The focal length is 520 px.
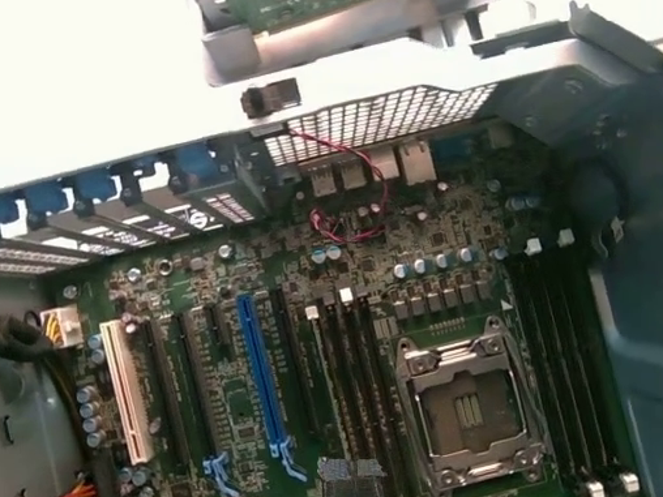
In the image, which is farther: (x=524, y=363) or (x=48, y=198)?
(x=524, y=363)

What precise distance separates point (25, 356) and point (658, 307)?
32.5cm

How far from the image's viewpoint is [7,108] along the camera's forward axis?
34.4 cm

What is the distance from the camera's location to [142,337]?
0.30 m

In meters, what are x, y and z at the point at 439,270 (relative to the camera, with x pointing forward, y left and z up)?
(0.317, -0.066, -0.014)

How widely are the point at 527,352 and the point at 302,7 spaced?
0.816 feet

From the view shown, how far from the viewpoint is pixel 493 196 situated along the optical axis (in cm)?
32.2

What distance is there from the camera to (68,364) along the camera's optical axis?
12.19 inches

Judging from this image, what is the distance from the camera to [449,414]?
1.005 feet

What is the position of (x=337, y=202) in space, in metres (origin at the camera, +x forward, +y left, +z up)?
(0.319, -0.004, 0.028)

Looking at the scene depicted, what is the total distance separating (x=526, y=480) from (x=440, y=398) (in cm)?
7.3

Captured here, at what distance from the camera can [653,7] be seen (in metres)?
0.18

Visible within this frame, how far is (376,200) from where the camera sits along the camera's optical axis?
0.32m

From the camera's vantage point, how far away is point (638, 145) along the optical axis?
0.799ft

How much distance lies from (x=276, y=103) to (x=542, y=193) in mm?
211

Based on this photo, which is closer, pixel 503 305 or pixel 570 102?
pixel 570 102

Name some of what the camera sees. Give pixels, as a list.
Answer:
- red wire [364,235]
